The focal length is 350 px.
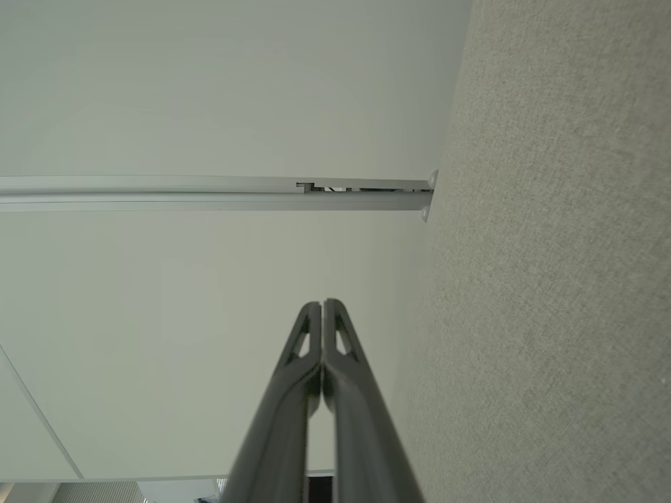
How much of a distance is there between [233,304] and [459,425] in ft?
1.46

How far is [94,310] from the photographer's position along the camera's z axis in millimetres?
583

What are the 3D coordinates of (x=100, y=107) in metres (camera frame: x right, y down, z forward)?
(-0.312, -0.193, 0.453)

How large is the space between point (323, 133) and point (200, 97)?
170mm

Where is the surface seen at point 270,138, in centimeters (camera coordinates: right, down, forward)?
(-9.1, -15.7, 49.3)

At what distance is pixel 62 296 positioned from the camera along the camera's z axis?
0.57m

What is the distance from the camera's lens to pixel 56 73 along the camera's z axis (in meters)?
0.43

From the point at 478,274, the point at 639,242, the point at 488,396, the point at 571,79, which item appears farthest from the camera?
the point at 478,274

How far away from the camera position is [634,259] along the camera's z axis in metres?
0.14

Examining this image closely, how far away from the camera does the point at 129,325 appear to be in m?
0.59

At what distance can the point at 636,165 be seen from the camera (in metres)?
0.14

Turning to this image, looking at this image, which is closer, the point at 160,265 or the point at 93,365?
the point at 160,265

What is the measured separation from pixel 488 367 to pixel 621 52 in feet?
0.61

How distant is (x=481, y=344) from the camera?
0.25 meters

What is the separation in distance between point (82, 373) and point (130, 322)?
20.5 cm

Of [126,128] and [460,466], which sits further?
[126,128]

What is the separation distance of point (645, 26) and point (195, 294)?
0.59 m

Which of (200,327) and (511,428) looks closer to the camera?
(511,428)

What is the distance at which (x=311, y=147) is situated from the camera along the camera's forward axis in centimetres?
50.3

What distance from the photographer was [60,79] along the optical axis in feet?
1.43

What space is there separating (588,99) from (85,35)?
53.2 cm

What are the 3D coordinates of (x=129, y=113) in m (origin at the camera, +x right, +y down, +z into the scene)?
(-0.276, -0.185, 0.459)

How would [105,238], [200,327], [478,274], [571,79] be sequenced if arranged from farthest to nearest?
[200,327], [105,238], [478,274], [571,79]
